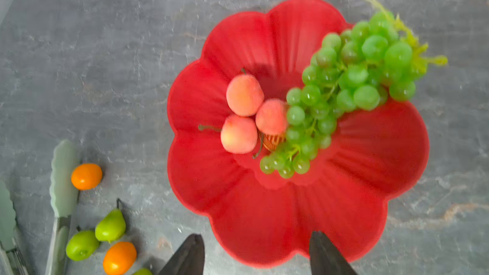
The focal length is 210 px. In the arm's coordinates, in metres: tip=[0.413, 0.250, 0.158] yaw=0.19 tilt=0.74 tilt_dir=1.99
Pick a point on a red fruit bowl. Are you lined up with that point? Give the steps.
Red fruit bowl: pixel (365, 165)
Going straight down, the gripper lands at: (282, 209)
Offset right in the picture ≈ 0.086 m
Offset up in the picture ≈ 0.041 m
Picture right, in the arm's axes = (cos(yaw), sin(yaw)) = (cos(0.19), sin(0.19)) = (0.982, 0.189)
Picture up, in the arm's axes = (-sin(yaw), cos(yaw)) = (-0.189, 0.982)
Move = offset right × picture right + offset up × picture up = 0.086 × (0.982, 0.189) + 0.041 × (-0.189, 0.982) = (0.077, 0.057) m
Target = tip + move = (0.413, 0.250) + (0.077, 0.057) = (0.490, 0.307) m
Length of the move = √(0.077² + 0.057²) = 0.096 m
Lined up (within 0.02 m)? 0.096 ≥ 0.02, so no
